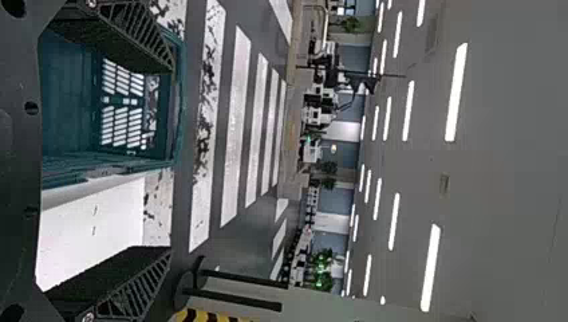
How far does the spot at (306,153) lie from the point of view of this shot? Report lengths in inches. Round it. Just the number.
356
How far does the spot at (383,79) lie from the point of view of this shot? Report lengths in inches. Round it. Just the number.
378
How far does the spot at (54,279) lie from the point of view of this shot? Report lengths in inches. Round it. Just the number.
18
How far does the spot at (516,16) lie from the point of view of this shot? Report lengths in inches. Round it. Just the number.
106
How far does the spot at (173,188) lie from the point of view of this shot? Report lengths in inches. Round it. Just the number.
87
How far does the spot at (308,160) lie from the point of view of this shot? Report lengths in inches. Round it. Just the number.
362
